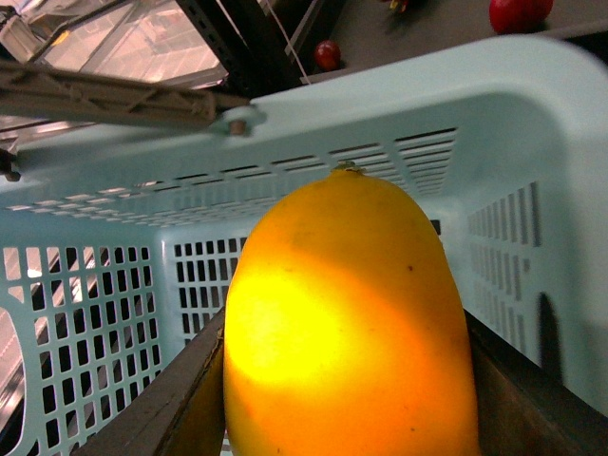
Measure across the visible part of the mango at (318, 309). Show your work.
Real size: about 5.0 cm
Opposite edges: (226, 309), (463, 309)
Size in the image = 463 - 226 = 237 px
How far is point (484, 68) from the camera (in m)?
0.121
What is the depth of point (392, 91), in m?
0.131
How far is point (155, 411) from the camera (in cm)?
6.5
